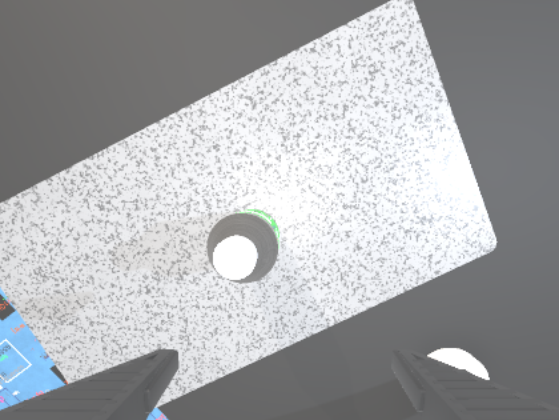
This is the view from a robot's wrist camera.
* **gripper-frame up/down to the bottle located at (240, 251):** Up: 0.019 m
* **pixel (31, 2) offset above or below gripper aim (wrist camera):** Up: 0.245 m
* **pixel (164, 291) side relative to gripper (left/right):** Left
* **fingertips to pixel (509, 300):** 0.377 m
